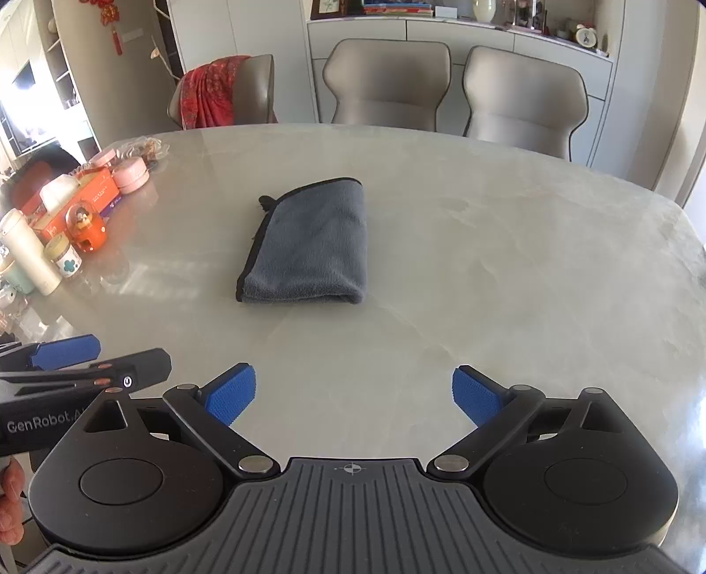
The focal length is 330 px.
> farther from camera: the surface at x=381, y=22 or the surface at x=313, y=336?
The surface at x=381, y=22
> Between the surface at x=497, y=339 and the surface at x=592, y=397, which is nearer the lens?
The surface at x=592, y=397
> Give me the depth of the surface at x=520, y=288. Give it in cm.
Approximately 34.4 cm
> What distance separates the surface at x=143, y=168 from the camera in cm?
Approximately 56.6 cm
> Is distance camera to the surface at x=480, y=188 smaller than 20 cm?
Nope
